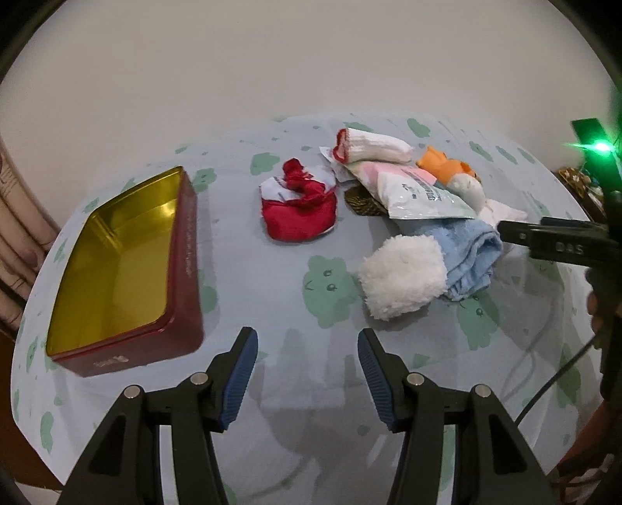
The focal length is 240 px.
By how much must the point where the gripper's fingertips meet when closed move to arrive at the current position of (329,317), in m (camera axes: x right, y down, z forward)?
(0.017, 0.002, 0.044)

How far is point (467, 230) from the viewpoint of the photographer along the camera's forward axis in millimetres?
156

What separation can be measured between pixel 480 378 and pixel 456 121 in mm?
533

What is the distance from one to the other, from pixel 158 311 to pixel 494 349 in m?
0.298

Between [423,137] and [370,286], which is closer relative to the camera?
[370,286]

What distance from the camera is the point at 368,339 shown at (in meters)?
0.102

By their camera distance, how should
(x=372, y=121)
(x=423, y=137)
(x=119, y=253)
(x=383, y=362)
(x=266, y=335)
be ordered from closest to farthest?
(x=383, y=362), (x=266, y=335), (x=119, y=253), (x=423, y=137), (x=372, y=121)

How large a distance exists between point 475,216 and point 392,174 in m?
0.086

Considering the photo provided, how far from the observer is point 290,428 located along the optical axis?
0.129 meters

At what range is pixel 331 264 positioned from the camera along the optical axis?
203 millimetres

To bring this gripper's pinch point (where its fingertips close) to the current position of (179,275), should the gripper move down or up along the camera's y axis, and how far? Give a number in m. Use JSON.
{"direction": "up", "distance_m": 0.029}

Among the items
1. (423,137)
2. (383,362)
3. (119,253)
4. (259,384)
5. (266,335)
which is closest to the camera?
(383,362)

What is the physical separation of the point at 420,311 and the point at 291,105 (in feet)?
1.383

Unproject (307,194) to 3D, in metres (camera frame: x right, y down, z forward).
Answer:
(0.001, -0.064, 0.200)

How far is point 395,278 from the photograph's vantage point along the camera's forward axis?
0.484ft

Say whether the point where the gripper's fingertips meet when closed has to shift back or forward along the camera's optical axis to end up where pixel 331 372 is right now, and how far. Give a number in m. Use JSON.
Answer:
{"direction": "forward", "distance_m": 0.020}

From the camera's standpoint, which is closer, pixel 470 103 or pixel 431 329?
pixel 431 329

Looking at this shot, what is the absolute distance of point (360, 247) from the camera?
0.210m

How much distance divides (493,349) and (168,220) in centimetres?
37.8

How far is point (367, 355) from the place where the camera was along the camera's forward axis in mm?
98

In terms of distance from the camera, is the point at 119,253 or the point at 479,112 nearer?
the point at 119,253

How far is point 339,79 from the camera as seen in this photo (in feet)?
1.108

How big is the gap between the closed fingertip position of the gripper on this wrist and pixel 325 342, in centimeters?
4.0

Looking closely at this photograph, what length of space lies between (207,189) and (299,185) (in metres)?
0.159

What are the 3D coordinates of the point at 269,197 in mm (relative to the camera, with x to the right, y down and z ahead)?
(-36, -70, 227)

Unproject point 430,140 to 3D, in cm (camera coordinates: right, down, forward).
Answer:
(21.5, -22.2, 32.8)

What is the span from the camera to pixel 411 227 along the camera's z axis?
0.636 ft
